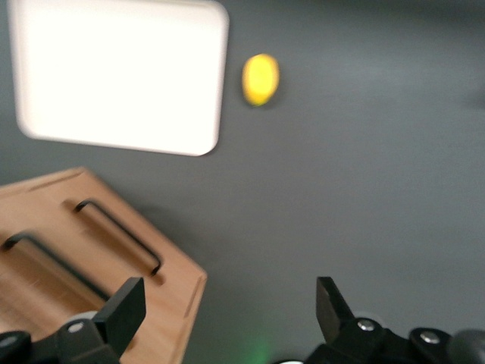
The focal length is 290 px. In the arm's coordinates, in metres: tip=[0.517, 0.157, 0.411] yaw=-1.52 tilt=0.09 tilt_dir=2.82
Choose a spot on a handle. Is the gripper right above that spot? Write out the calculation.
Handle: pixel (89, 201)
Going straight down, the gripper lands at: (248, 163)
Gap right in the picture ~ -0.260 m
Gap up in the picture ~ -0.041 m
Picture right, in the arm's axes = (cos(yaw), sin(yaw)) = (cos(-1.52), sin(-1.52)) = (0.051, -0.999)
Picture up, in the arm's axes = (-sin(yaw), cos(yaw)) = (0.999, 0.051)
Move = gap right * picture right + gap up * picture up = -0.260 * (0.051, -0.999) + (-0.041) * (0.999, 0.051) = (-0.054, 0.258) m
New position = tip + move = (0.517, 0.157) + (-0.054, 0.258) = (0.463, 0.415) m
Length of the move = sqrt((-0.054)**2 + 0.258**2) = 0.264 m
Lined up (within 0.02 m)? 0.264 >= 0.02, so no
